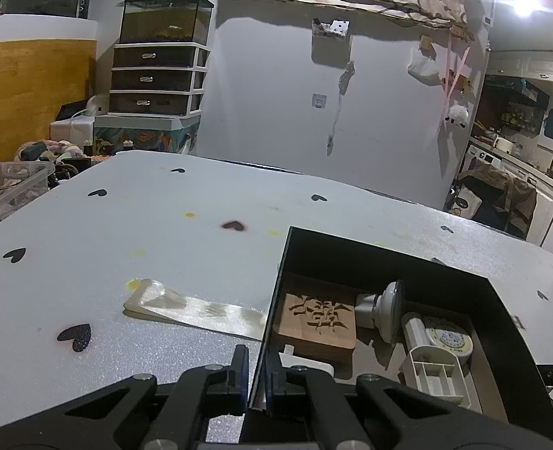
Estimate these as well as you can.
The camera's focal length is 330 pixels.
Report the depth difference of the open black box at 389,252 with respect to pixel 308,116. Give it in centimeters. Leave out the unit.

-103.9

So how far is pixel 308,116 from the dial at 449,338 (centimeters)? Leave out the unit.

119.2

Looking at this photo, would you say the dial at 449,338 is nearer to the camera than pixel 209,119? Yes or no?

Yes.

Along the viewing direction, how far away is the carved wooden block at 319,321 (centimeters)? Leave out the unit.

24.2

